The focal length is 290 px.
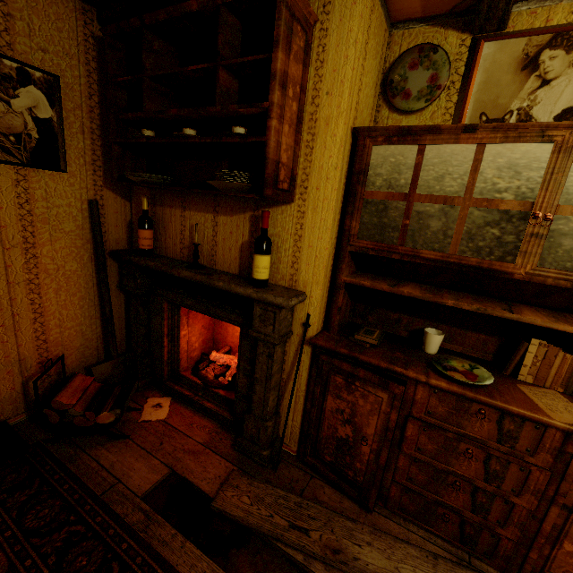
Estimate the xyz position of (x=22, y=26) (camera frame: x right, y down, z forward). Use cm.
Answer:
(-155, -153, 168)

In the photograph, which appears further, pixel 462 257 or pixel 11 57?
pixel 11 57

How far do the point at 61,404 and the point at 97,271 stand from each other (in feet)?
3.32

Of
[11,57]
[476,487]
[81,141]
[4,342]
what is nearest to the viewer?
[476,487]

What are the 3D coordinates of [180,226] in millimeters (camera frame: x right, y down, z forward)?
(-833, -475, 2250)

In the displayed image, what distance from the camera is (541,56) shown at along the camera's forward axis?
152cm

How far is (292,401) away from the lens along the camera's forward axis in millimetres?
2023

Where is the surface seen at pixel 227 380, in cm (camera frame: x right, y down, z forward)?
(-52, 84, 254)

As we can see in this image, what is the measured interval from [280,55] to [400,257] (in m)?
1.17

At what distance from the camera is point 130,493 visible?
1.70 metres

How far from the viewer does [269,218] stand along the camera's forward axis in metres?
1.85

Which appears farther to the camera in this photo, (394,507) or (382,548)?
(394,507)

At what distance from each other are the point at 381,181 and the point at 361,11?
807 mm

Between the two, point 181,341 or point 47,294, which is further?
point 181,341

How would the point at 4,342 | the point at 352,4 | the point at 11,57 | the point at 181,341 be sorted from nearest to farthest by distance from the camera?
the point at 352,4 → the point at 11,57 → the point at 4,342 → the point at 181,341

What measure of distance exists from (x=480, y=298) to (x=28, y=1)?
124 inches

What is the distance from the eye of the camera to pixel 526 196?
1266 millimetres

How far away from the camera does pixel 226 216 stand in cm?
202

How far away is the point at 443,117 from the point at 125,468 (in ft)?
9.86

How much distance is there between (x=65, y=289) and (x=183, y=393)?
1.24 metres

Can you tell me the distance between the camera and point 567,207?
1.25m

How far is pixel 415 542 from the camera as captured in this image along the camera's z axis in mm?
1621

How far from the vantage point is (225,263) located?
2.10 metres
